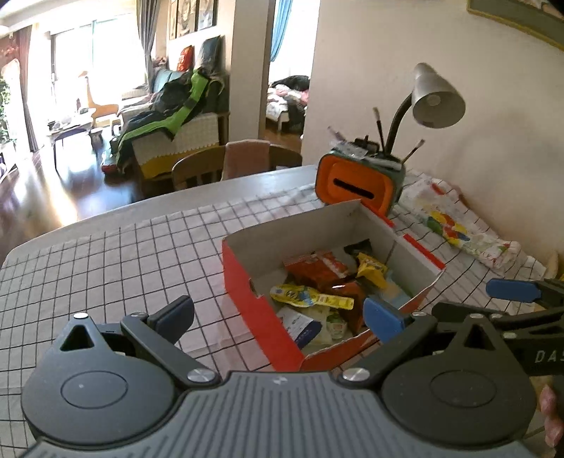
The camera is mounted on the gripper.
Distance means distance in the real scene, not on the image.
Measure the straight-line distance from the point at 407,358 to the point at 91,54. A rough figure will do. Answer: Around 5010 mm
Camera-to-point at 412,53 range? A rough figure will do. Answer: Around 686 mm
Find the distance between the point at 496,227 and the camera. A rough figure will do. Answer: Around 644 mm
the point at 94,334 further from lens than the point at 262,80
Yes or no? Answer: No
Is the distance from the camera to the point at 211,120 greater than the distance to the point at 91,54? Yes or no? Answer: No
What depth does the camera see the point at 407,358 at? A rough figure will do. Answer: Around 69 mm
